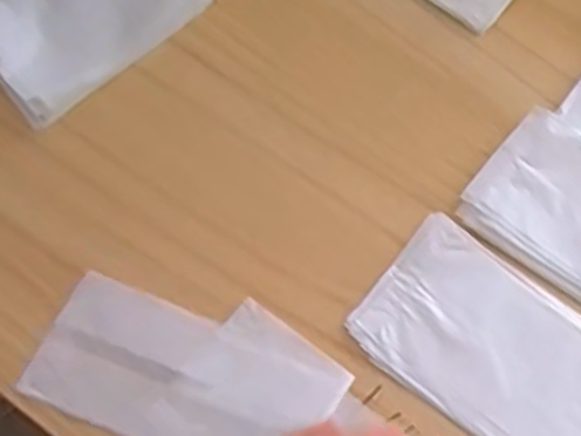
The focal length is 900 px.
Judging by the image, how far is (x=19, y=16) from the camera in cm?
58.2

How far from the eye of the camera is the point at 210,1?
0.587m

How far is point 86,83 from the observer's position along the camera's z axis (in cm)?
57.8

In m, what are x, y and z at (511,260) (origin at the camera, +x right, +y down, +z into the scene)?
(0.126, 0.025, 0.505)

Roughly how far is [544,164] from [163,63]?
240mm

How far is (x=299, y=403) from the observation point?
19.52 inches

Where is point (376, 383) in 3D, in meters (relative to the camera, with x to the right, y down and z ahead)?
(0.048, 0.090, 0.498)

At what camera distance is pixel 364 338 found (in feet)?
1.657

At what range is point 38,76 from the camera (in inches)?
22.51

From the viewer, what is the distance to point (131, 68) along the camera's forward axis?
1.898ft

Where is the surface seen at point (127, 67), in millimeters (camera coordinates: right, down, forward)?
(-95, -92, 581)

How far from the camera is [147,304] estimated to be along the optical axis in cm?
53.1

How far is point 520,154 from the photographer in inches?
20.52
